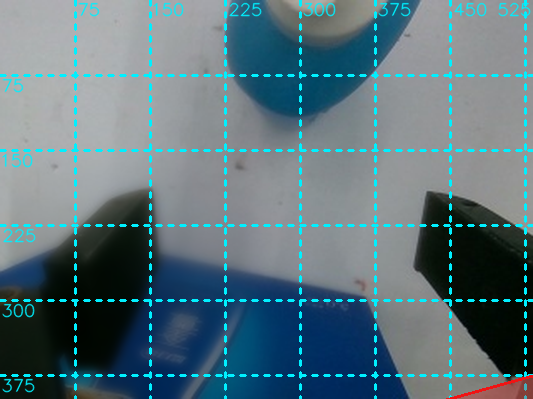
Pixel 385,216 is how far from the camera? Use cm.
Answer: ~28.2 cm
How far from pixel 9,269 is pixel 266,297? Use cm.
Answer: ~17.0 cm
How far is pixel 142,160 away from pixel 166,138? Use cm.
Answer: ~2.6 cm
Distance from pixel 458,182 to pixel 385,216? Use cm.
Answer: ~5.9 cm
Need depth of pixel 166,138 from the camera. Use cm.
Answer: ~28.1 cm
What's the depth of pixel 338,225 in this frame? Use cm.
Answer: ~28.5 cm
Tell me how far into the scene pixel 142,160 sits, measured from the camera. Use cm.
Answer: ~28.5 cm
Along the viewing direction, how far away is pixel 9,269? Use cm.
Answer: ~22.2 cm
